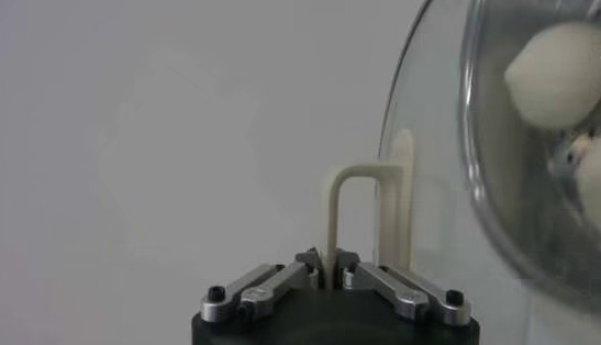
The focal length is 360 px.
<question>Need depth of the spot at pixel (77, 25) from the camera. Roughly is fine.</question>
<answer>541 millimeters</answer>
<question>dist the spot at pixel (77, 25) to the spot at pixel (77, 110)? Roughly is fine.</question>
<answer>125 millimeters</answer>
<question>If you stretched a string from the spot at pixel (219, 52) straight to the spot at pixel (63, 200), how long would it be? Roughly is fine.</question>
<answer>327 millimeters</answer>
<question>At what distance from the camera does the spot at pixel (67, 121) appear? Roughly is fine.</question>
<answer>549 millimeters</answer>
<question>camera to the spot at pixel (145, 118) distance pls
Roughly is fine.</question>
<answer>545 millimeters</answer>
<question>Tell me the distance between the camera and the spot at pixel (77, 110). Roughly is fine.</question>
<answer>548 millimeters</answer>
<question>I want to know how far the spot at pixel (329, 118) is from the camera. Roughly is fine.</question>
<answer>530 millimeters</answer>
